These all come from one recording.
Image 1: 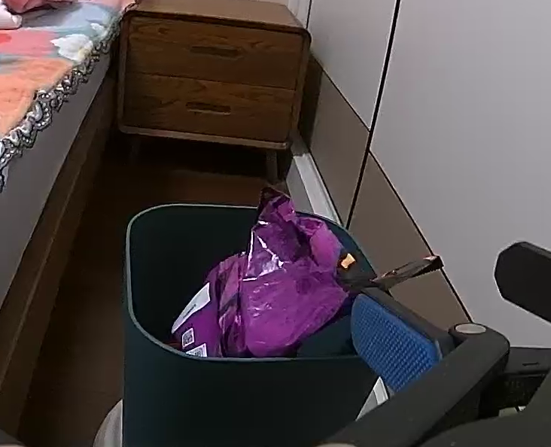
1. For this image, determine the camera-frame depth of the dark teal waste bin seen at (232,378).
Roughly 39.1 cm from the viewpoint.
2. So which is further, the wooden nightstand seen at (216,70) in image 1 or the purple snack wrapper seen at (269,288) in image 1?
The wooden nightstand is the farther one.
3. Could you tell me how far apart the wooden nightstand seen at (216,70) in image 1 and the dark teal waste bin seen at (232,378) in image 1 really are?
My estimate is 111.2 cm.
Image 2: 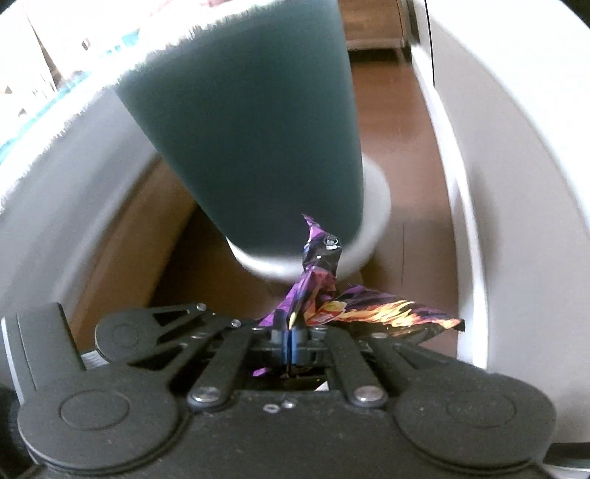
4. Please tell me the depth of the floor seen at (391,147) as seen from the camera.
Estimated at 67.9 cm.
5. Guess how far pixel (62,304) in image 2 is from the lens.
Pixel (62,304) in image 2 sits about 30.5 cm away.
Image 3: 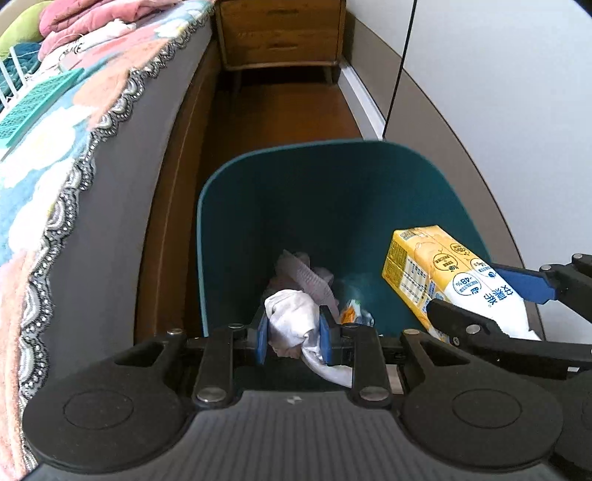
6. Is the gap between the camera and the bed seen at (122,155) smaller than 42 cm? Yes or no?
Yes
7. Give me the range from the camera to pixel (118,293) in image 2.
I'd say 38.5 cm.
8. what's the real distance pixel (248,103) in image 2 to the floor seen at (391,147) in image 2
My estimate is 56.7 cm.
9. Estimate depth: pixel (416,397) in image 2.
5.2 cm from the camera.
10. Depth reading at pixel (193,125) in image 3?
I'd say 57.0 cm.
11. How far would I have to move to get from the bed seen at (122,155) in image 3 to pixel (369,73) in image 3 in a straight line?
84.3 cm or so.
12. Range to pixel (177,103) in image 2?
Pixel (177,103) in image 2 sits about 22.3 cm away.
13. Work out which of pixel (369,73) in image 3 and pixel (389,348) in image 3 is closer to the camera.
pixel (389,348) in image 3
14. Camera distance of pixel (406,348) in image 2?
Somewhere near 8.2 cm.
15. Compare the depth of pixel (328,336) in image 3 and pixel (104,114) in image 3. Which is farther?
Pixel (104,114) in image 3 is the farther one.
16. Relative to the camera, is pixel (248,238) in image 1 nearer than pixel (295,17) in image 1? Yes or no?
Yes
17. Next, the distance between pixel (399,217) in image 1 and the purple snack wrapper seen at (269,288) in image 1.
That's roughly 50.5 cm.
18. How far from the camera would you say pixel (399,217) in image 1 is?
87.6 cm, roughly.
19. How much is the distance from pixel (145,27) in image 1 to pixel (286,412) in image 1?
Approximately 112.0 cm.
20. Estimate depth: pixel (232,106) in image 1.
That's 143.4 cm.
